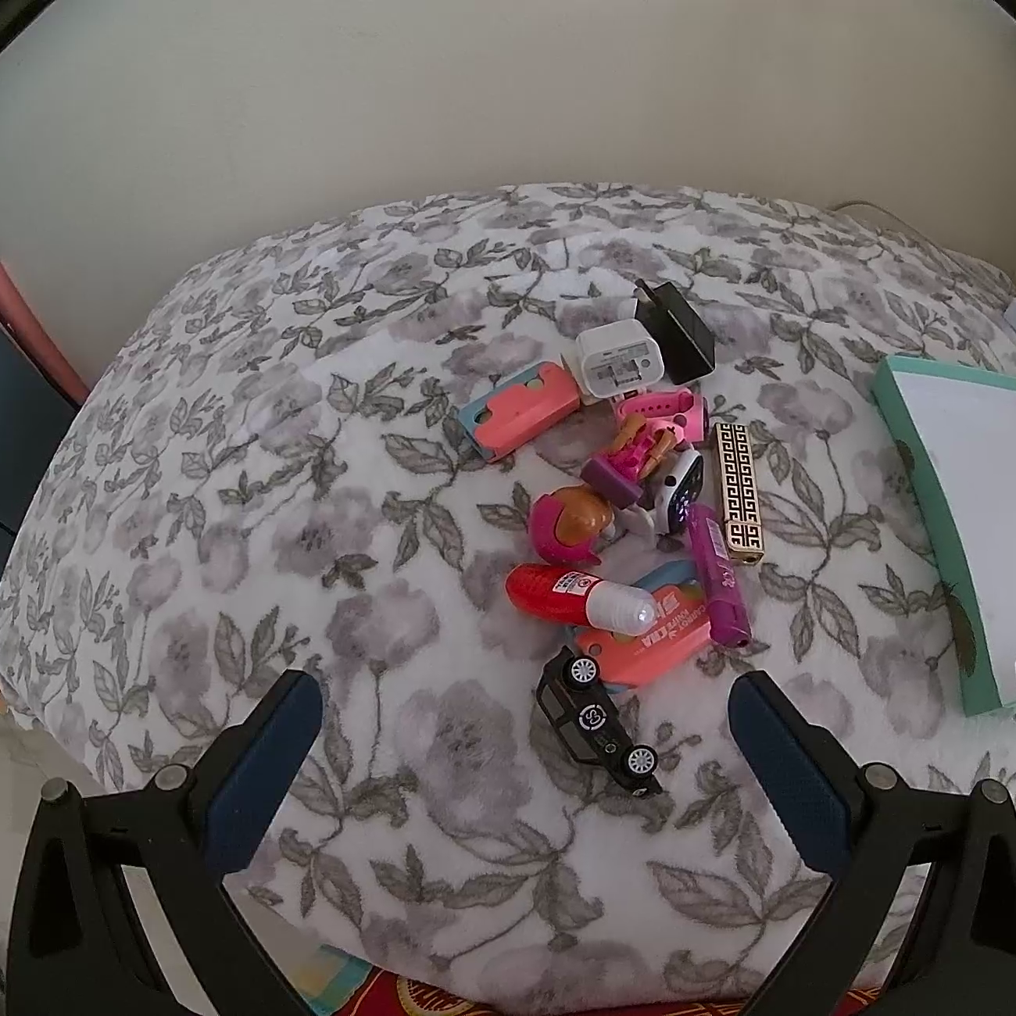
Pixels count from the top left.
Let's figure out how wide the white cap at (618, 608) is. In centimeters, please. No need to be exact.
2 cm
Find the distance between the white cap at (618, 608) and the camera. In centimeters, please. No need to be exact.
18 cm
Find the distance between the flowered blanket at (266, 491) and the camera. In centimeters, please. No need to be exact.
30 cm
Quick one: depth of the black toy car at (574, 703) in centimeters? No need to be exact.
18 cm
